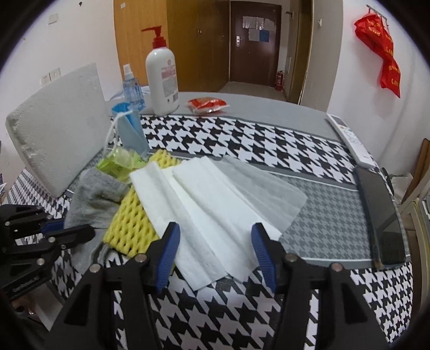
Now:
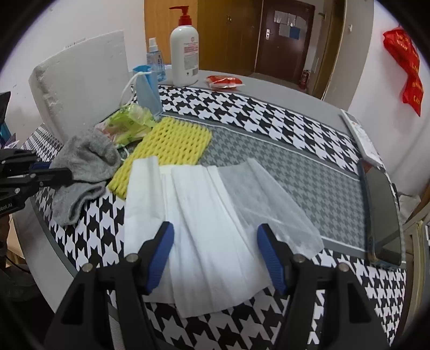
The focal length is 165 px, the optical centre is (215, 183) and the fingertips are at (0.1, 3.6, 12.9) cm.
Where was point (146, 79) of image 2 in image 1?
[127, 119]
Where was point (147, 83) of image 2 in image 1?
[129, 124]
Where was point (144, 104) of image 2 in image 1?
[129, 144]
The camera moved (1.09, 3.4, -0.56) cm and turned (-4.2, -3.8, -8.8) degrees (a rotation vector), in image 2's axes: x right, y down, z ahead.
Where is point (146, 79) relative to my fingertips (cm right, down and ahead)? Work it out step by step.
Same point in image 1: (127, 119)
Lens distortion: too large to triangulate
Estimated depth ≈ 16.4 cm
Right of the camera ≈ -8.7 cm
Down from the camera ≈ -13.1 cm
Offset = (right, down, depth) - fingertips = (-8.7, -13.1, 16.4) - (0.1, 3.6, 12.9) = (-8.8, -16.7, 3.5) cm
Between the fingers? no
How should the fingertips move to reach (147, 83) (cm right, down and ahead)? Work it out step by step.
Same point in image 1: (129, 124)
Lens distortion: too large to triangulate
Estimated depth ≈ 17.2 cm
Right of the camera ≈ -8.8 cm
Down from the camera ≈ -12.8 cm
Offset = (right, down, depth) - fingertips = (-8.8, -12.8, 17.2) - (0.1, 3.6, 12.9) = (-8.9, -16.4, 4.3) cm
Between the fingers? no
